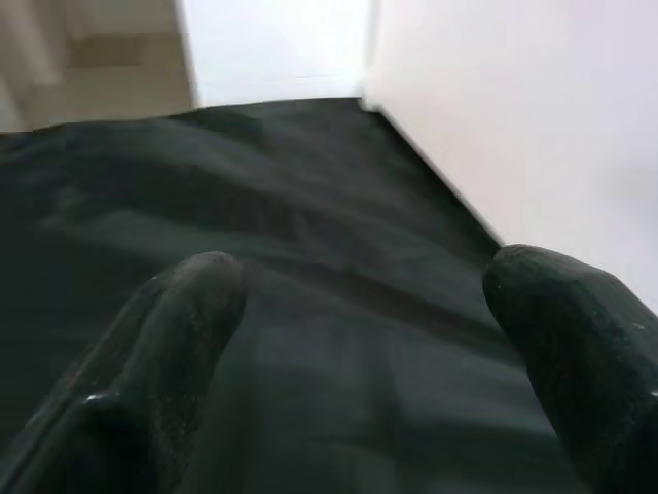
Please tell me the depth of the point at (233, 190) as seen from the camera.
Approximately 36.7 centimeters.
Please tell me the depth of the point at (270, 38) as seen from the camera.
Approximately 44.3 centimeters.
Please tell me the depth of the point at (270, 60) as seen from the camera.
Approximately 45.4 centimeters.
